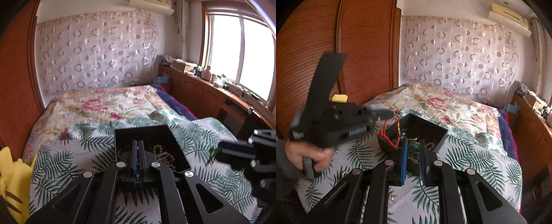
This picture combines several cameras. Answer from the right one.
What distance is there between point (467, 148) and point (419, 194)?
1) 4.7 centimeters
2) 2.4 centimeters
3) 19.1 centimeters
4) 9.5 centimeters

3

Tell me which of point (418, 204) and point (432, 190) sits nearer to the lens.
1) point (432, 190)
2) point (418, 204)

2

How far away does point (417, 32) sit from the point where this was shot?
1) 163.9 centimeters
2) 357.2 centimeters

1

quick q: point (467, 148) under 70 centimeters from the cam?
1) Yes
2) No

1

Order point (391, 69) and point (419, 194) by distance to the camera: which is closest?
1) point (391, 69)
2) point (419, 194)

2

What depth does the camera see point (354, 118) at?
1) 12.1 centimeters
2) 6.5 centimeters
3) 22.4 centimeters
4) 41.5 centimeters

1

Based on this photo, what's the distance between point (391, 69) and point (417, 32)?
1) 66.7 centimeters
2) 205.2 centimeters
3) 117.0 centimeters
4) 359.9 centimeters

3

